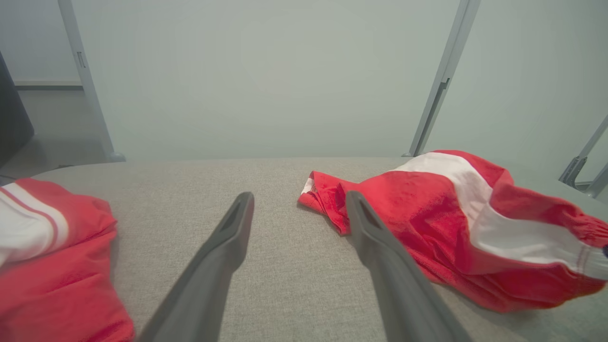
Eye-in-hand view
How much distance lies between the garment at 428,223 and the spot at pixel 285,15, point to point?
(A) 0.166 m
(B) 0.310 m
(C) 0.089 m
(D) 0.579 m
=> D
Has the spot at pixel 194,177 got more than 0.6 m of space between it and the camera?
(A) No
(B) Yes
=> A
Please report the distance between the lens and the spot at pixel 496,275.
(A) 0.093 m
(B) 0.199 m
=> B
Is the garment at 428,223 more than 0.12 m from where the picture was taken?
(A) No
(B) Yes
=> B
